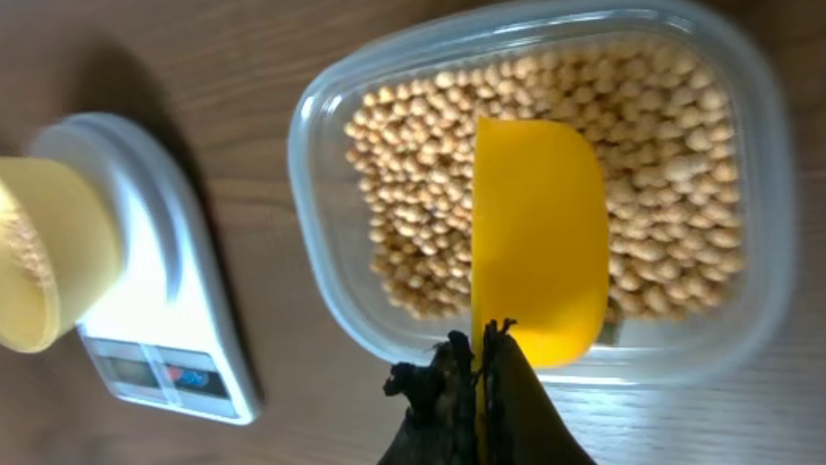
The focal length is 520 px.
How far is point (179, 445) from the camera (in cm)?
41.9
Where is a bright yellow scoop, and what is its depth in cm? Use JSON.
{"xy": [539, 229], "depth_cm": 11.7}
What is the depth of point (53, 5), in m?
0.34
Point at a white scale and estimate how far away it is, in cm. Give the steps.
Location: (156, 329)
Edge pixels: (92, 113), (182, 411)
Apparent size = sqrt((182 - 92)**2 + (411 - 113)**2) = 311 px
Actual size ~ 21.7 cm
Depth = focal length * actual size / apparent size = 520 * 21.7 / 311 = 36.3 cm
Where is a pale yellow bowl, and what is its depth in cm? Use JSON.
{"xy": [40, 237], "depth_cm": 26.6}
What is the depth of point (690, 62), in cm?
14.3
